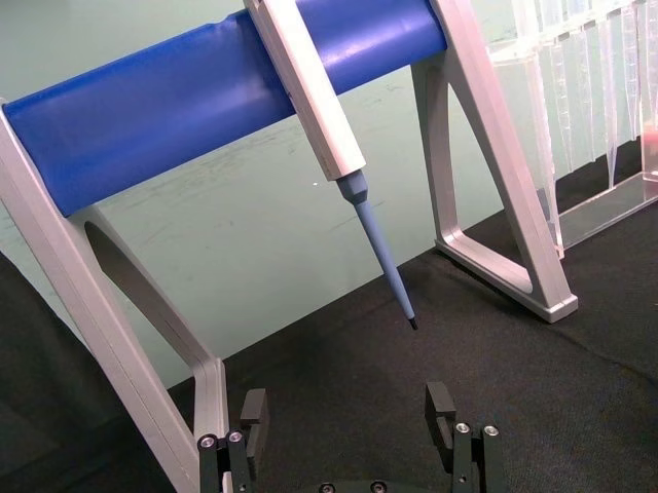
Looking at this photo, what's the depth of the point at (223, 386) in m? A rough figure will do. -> Looks like 0.37 m.
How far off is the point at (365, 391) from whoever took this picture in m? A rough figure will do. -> About 0.30 m.
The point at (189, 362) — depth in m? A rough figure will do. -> The depth is 0.38 m.
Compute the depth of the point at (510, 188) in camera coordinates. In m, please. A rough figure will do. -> 0.27 m, roughly.
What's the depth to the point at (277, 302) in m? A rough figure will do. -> Somewhere near 0.74 m.
